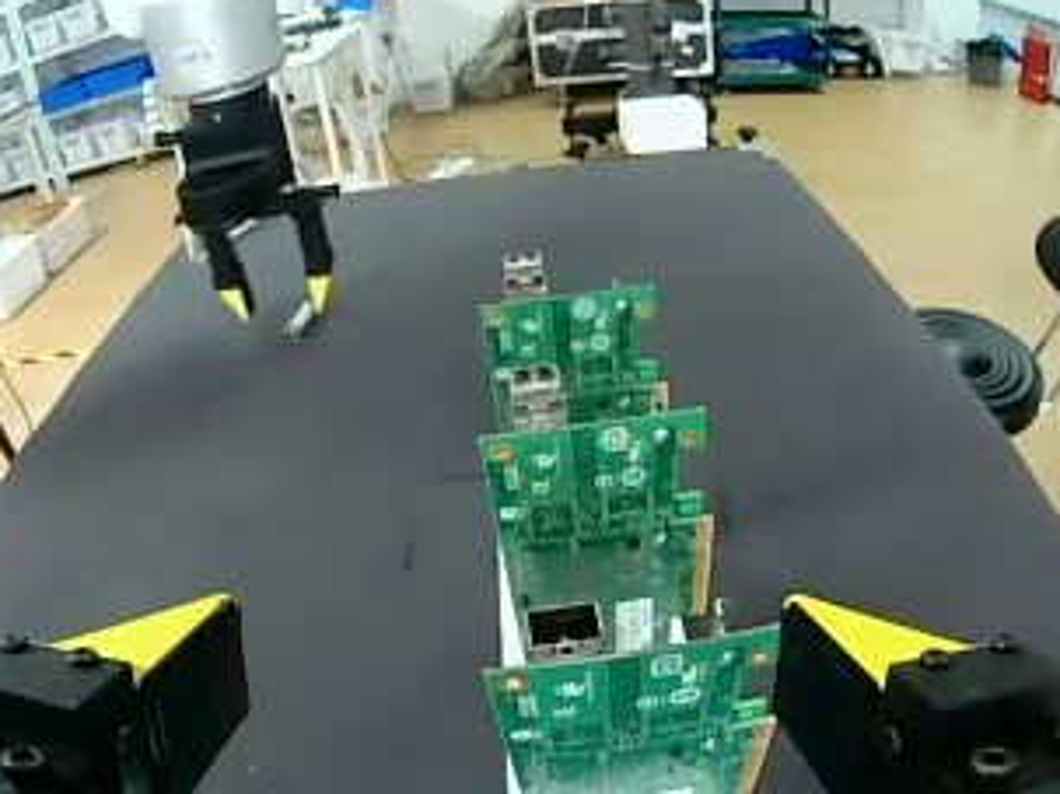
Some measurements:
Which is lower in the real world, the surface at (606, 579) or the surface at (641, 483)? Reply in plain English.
The surface at (606, 579) is lower.
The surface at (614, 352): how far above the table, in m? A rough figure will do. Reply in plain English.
Its height is 0.12 m.
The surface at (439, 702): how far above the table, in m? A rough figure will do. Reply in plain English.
It's 0.00 m up.
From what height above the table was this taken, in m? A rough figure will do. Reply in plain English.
It's 0.28 m up.
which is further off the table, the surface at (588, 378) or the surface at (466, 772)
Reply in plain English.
It's the surface at (588, 378).
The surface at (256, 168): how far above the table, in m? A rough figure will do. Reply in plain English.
It's 0.15 m up.
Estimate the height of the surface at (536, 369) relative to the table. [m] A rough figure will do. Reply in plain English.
It's 0.12 m up.
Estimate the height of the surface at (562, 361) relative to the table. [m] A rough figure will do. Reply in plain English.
Its height is 0.12 m.
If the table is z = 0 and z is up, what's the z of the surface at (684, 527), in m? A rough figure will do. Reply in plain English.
It's 0.10 m up.
